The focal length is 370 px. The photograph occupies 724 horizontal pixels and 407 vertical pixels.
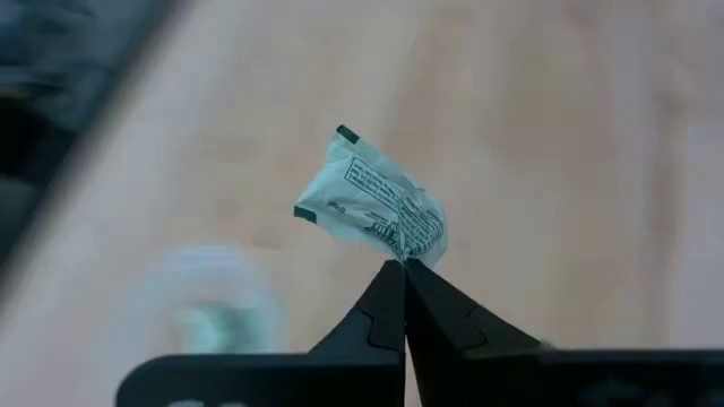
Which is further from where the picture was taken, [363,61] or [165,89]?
[165,89]

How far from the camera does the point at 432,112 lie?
26.9cm

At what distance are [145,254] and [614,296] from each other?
0.319 m

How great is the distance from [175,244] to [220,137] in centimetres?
9.5

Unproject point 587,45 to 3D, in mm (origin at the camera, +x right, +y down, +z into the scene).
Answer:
(159, -115, 259)

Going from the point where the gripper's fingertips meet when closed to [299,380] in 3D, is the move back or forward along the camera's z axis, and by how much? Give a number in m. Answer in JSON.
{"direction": "back", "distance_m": 0.074}

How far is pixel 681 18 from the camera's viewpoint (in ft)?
0.817

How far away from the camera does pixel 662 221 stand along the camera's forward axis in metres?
0.207

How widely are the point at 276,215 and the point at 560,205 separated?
0.622 feet

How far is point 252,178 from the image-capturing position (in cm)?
28.5

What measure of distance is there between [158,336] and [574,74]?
0.342 metres

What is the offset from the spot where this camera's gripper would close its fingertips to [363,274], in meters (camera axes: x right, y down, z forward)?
(-0.011, 0.024, 0.127)

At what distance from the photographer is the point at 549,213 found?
0.223 metres

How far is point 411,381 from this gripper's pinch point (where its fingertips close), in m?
0.127

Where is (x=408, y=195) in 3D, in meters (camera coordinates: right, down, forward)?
(0.013, -0.004, 0.112)

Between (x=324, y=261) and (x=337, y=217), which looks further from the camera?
(x=324, y=261)

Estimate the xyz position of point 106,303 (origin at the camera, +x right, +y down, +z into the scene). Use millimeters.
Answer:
(-195, 73, 274)

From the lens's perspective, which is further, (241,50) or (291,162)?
(241,50)

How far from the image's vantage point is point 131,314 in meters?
0.266

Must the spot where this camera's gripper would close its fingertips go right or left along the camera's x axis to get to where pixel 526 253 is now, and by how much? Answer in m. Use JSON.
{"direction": "right", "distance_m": 0.086}

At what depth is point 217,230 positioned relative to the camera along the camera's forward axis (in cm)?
27.5

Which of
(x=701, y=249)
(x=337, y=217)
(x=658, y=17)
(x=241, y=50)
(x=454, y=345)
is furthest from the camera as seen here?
(x=241, y=50)

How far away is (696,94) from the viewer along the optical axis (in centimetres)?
22.8

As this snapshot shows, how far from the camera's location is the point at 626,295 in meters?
0.197

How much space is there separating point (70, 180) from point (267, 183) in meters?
0.203

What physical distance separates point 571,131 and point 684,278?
4.12 inches

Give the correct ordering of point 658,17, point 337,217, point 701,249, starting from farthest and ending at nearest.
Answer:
point 658,17 → point 701,249 → point 337,217
